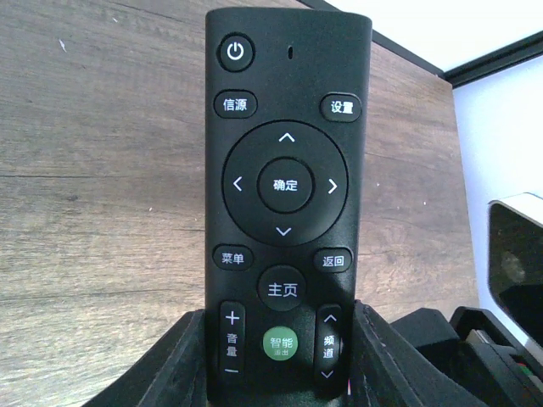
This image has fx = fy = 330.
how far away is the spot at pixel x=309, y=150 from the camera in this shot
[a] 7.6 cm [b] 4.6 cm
a
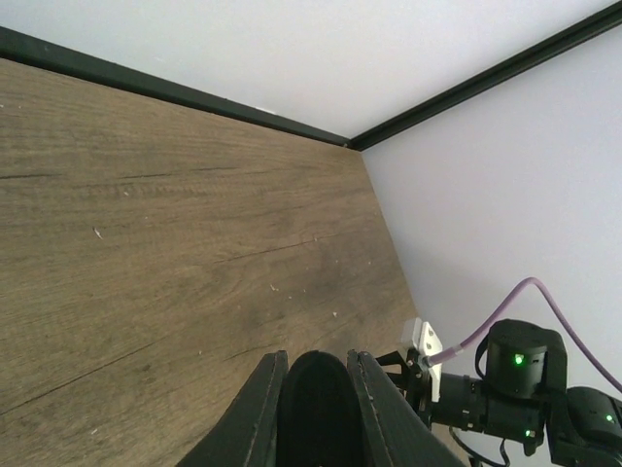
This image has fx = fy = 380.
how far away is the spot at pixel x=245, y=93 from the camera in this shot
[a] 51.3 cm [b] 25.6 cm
a
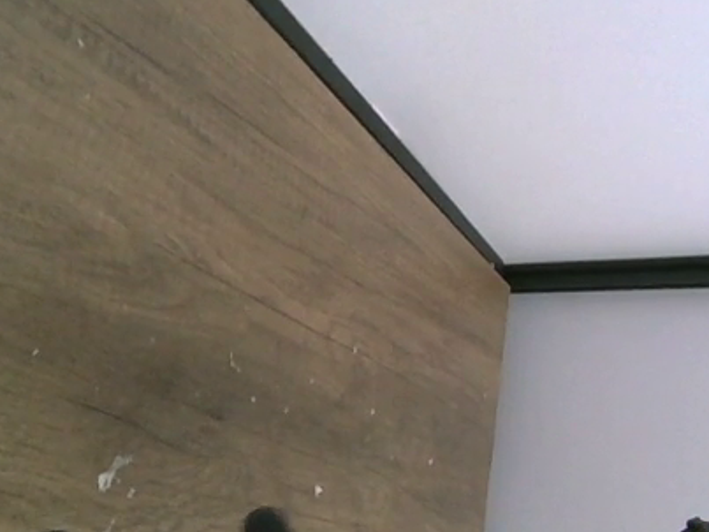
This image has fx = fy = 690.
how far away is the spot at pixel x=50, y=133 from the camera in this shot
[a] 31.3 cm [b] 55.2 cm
a
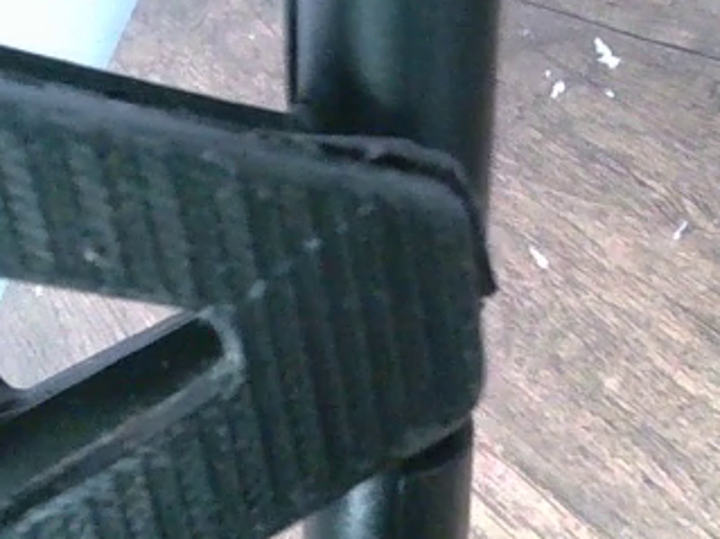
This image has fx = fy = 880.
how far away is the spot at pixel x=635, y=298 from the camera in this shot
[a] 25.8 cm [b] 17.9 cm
a
